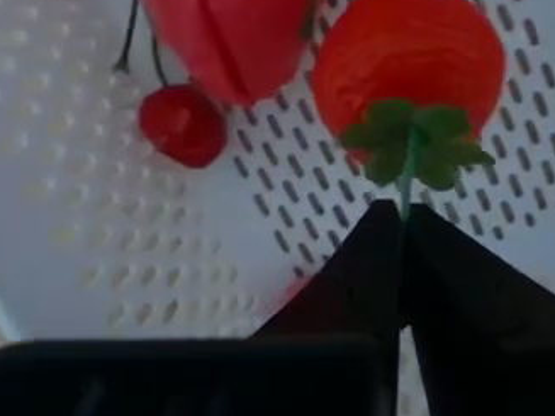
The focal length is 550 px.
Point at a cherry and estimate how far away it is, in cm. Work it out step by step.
Position in the image: (180, 121)
Endpoints: (153, 94), (215, 156)
Size in pixels = sqrt((215 - 153)**2 + (156 - 94)**2) = 88 px
True size ~ 2.6 cm
Distance from the camera = focal length * true size / size in pixels = 550 * 2.6 / 88 = 16.2 cm
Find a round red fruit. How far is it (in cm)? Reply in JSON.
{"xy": [409, 65], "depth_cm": 10.3}
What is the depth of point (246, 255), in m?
0.188
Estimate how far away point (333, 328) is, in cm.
6.0
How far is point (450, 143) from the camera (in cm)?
10.7
